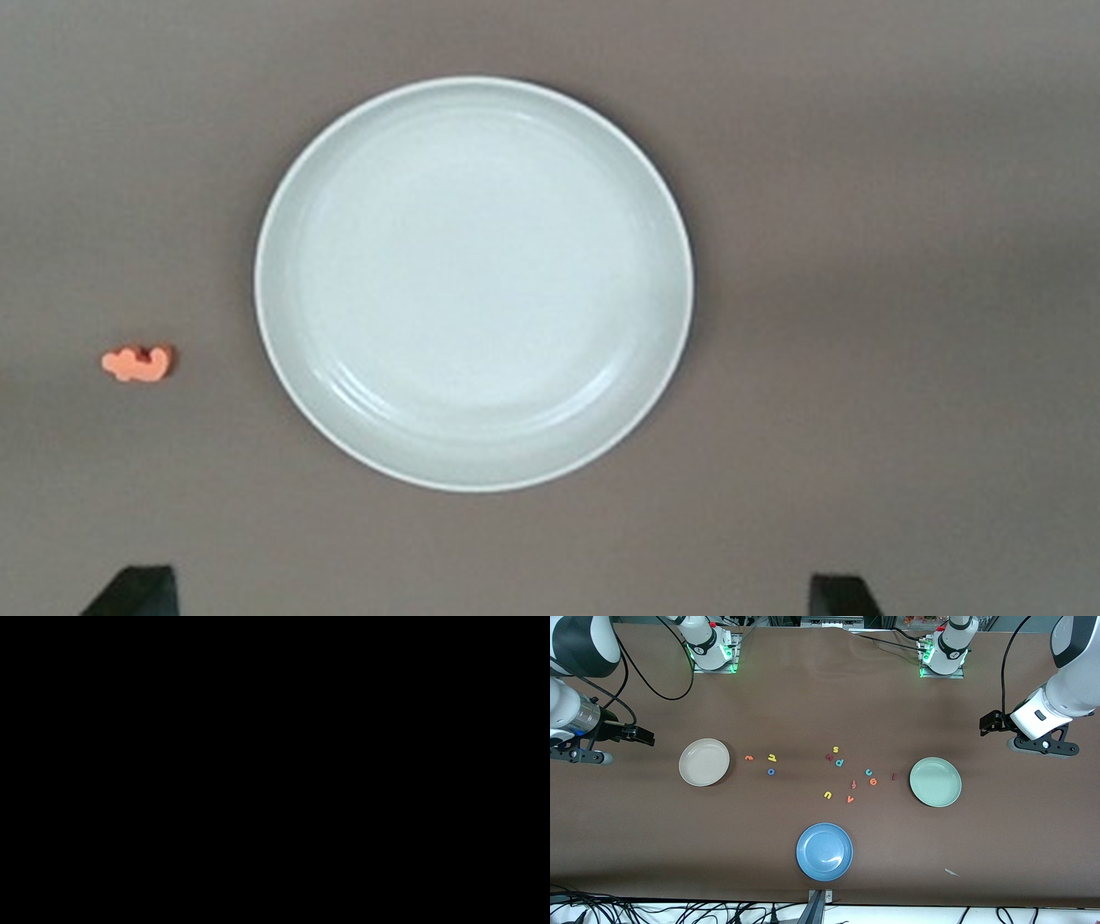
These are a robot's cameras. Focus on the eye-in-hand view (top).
Input: Edge to edge, how wide is the beige plate seen at 476,286?
Output: 19.9 centimetres
Input: Checking: how far is the beige plate seen at 476,286 from my camera right now?
Output: 50.7 centimetres
